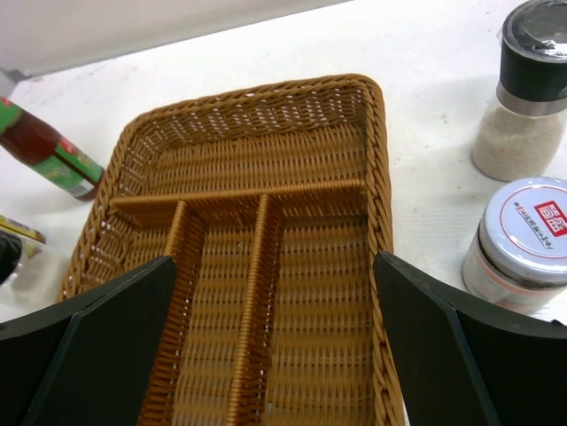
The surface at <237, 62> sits 502 millimeters from the camera.
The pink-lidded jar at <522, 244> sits 190 millimeters from the camera.
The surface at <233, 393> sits 226 millimeters from the camera.
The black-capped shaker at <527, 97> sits 230 millimeters from the camera.
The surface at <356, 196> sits 292 millimeters from the camera.
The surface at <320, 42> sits 470 millimeters from the camera.
